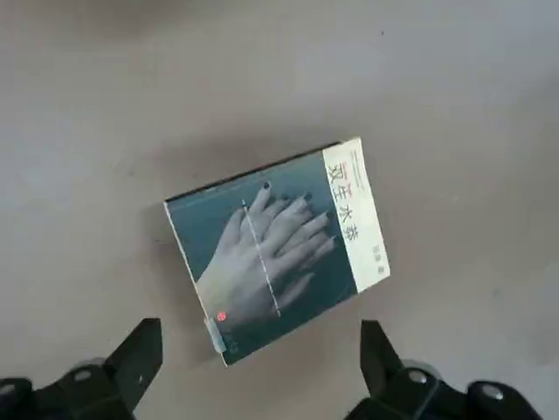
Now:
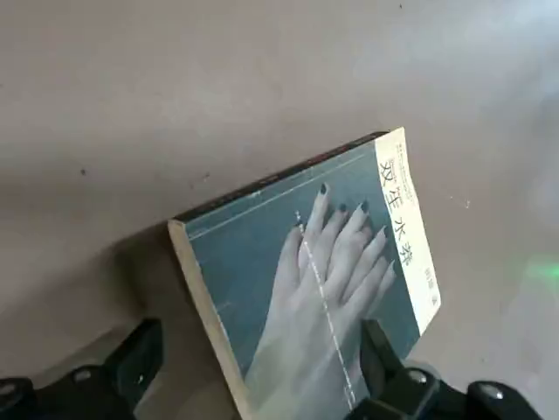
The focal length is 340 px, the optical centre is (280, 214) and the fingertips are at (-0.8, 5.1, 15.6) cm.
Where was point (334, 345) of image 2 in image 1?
[266, 280]
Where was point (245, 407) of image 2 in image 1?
[201, 300]
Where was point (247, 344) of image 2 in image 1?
[200, 266]
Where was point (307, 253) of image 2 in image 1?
[248, 223]
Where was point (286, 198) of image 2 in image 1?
[235, 191]
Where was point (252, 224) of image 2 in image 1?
[209, 205]
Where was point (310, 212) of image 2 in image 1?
[254, 199]
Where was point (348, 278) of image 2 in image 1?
[284, 242]
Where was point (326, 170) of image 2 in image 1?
[270, 173]
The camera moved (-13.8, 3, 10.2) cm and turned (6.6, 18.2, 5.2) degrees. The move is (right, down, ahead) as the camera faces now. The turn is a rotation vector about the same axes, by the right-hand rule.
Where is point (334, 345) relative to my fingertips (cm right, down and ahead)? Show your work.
Same point in image 1: (266, 280)
Lens distortion: small
With the camera's turn undone = (266, 280) rotated by (-6.6, -18.2, -5.2) degrees = (159, 334)
Disparity in x = 159 − 334 = -175 px
Pixels from centre = 159 − 280 = -121 px
Depth = (focal length × move right − pixels from centre × move ahead) ÷ disparity = (340 × (-13.8) − (-121) × 10.2) ÷ (-175) = (-4692 − (-1234.2)) ÷ (-175) = -3457.8 ÷ (-175) = 19.8 cm
Right of the camera = (x − centre x) × depth ÷ focal length = (334 − 280) × 19.8 ÷ 340 = 3.1 cm
Down from the camera = (y − centre y) × depth ÷ focal length = (345 − 214) × 19.8 ÷ 340 = 7.6 cm
From the fingertips = (right, down, depth) − fingertips = (3.1, 7.6, 19.8) − (-0.8, 5.1, 15.6) = (3.9, 2.5, 4.2) cm
Would the fingertips close on that exact spot? no
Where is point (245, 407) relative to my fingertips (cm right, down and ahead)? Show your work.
Same point in image 1: (201, 300)
Lens distortion: small
With the camera's turn undone = (201, 300) rotated by (-6.6, -18.2, -5.2) degrees = (79, 372)
Disparity in x = 79 − 245 = -166 px
Pixels from centre = 79 − 280 = -201 px
Depth = (focal length × move right − pixels from centre × move ahead) ÷ disparity = (340 × (-13.8) − (-201) × 10.2) ÷ (-166) = (-4692 − (-2050.2)) ÷ (-166) = -2641.8 ÷ (-166) = 15.9 cm
Right of the camera = (x − centre x) × depth ÷ focal length = (245 − 280) × 15.9 ÷ 340 = -1.6 cm
Down from the camera = (y − centre y) × depth ÷ focal length = (407 − 214) × 15.9 ÷ 340 = 9.0 cm
From the fingertips = (right, down, depth) − fingertips = (-1.6, 9.0, 15.9) − (-0.8, 5.1, 15.6) = (-0.8, 3.9, 0.3) cm
Would the fingertips close on that exact spot? no
